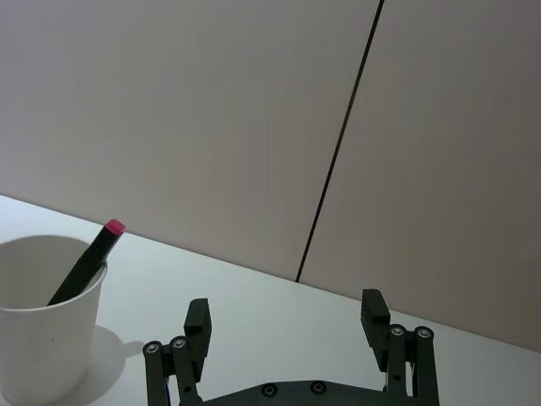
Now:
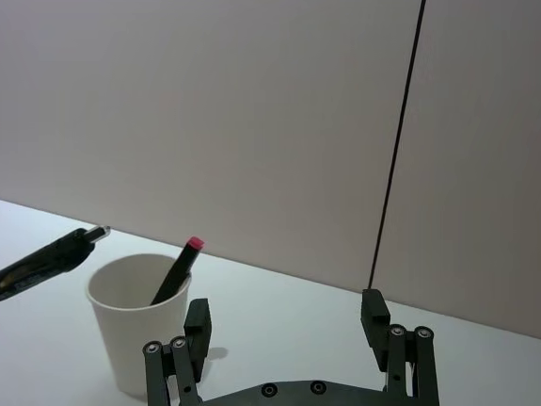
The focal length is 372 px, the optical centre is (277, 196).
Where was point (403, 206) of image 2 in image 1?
[339, 197]
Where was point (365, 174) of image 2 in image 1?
[304, 162]
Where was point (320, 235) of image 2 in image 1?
[253, 222]
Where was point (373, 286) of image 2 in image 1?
[303, 274]
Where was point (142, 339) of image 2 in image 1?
[46, 342]
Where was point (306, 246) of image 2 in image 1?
[238, 232]
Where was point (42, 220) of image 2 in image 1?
out of view
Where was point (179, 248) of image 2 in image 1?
[95, 227]
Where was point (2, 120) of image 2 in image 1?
out of view
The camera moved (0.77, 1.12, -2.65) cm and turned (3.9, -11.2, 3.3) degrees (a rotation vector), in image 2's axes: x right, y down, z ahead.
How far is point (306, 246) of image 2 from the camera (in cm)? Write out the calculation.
In image 1: (238, 232)
Lens distortion: small
Corrected for the turn = (238, 232) rotated by (-3.9, 11.2, -3.3) degrees = (314, 258)
Disparity in y = 258 - 246 = 12 px
Pixels from centre = 258 - 196 = 62 px
Depth = (focal length * move down - pixels from centre * move ahead) / disparity = (372 * 1.12 - 62 * (-2.65)) / 12 = (416.64 - (-164.3)) / 12 = 580.94 / 12 = 48.4 cm
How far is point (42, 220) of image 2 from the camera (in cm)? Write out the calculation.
In image 1: out of view, so can't triangulate
Depth ~ 59.6 cm
